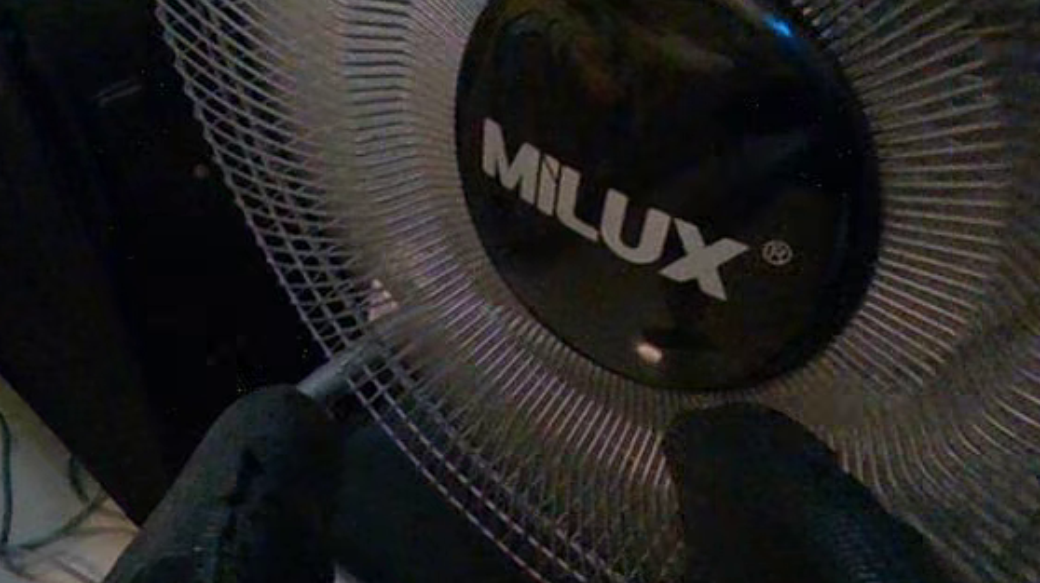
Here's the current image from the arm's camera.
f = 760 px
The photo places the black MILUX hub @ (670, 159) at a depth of 0.137 m.
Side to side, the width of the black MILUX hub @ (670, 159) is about 0.091 m.
